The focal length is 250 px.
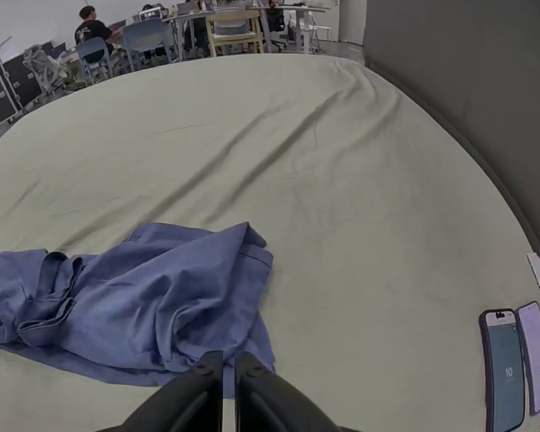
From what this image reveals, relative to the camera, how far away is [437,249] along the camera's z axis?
11.66 inches

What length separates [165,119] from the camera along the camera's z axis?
1.738 feet

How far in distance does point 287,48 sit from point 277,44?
183mm

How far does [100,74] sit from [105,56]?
761 millimetres

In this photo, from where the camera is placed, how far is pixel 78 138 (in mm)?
523

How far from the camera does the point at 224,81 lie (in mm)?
711

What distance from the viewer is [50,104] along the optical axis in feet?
3.11

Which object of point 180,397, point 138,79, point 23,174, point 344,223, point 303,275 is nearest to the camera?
point 180,397

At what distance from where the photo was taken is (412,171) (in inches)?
16.09

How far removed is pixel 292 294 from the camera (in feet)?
0.81

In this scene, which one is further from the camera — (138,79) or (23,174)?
(138,79)

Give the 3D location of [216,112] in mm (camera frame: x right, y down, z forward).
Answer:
(-114, -244, 537)

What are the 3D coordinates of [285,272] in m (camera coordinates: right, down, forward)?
(0.017, 0.061, 0.264)

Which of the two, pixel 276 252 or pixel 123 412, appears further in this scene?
pixel 276 252

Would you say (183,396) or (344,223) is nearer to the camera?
(183,396)

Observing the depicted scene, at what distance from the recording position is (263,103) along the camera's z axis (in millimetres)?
569

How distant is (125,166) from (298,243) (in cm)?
34.4

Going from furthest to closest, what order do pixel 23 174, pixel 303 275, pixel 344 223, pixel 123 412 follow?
pixel 23 174, pixel 344 223, pixel 303 275, pixel 123 412

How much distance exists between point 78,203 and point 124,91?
675mm

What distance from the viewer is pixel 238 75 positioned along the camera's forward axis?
75.8 centimetres

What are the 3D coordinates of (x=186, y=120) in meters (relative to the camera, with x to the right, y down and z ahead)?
(-0.180, -0.223, 0.516)

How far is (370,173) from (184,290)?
34.3 centimetres

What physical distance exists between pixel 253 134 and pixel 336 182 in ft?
0.61
